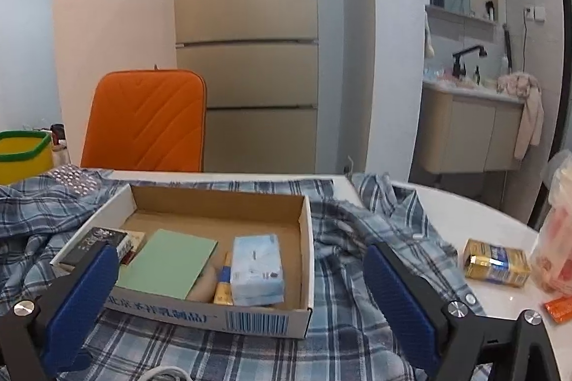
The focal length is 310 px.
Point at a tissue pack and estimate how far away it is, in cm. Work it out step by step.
Location: (256, 270)
Edges: (231, 272), (282, 268)
Size in the image = sqrt((282 - 231)**2 + (272 - 268)**2) = 51 px
True size ~ 4.1 cm
Distance = focal length * true size / size in the image = 310 * 4.1 / 51 = 24.9 cm
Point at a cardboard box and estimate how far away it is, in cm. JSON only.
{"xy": [220, 216], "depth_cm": 39.0}
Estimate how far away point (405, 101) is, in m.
1.138
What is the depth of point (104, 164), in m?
0.678
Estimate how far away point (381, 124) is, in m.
1.181
